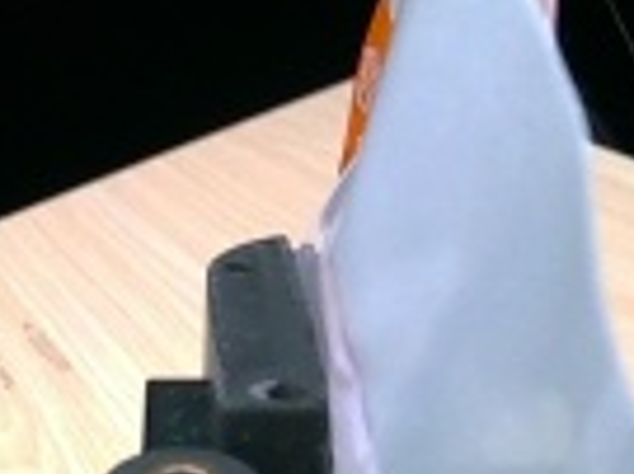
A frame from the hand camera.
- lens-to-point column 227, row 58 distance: 1211 mm
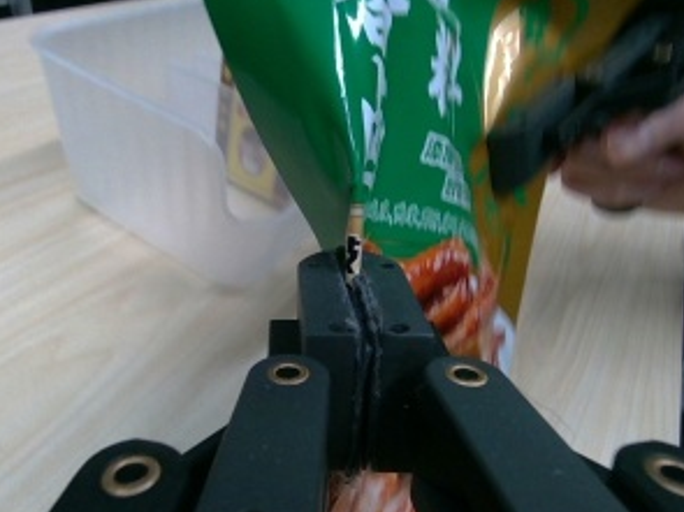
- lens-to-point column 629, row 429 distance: 253 mm
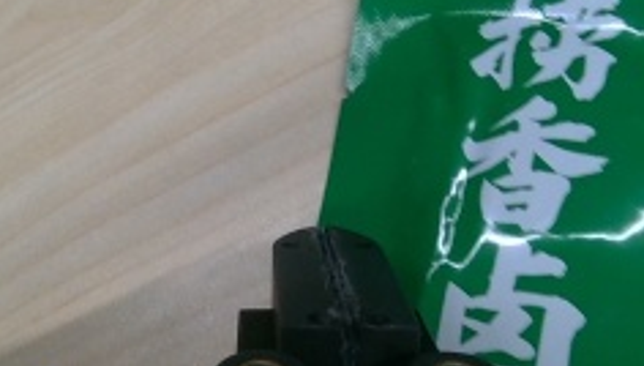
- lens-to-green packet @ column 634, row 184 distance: 107 mm
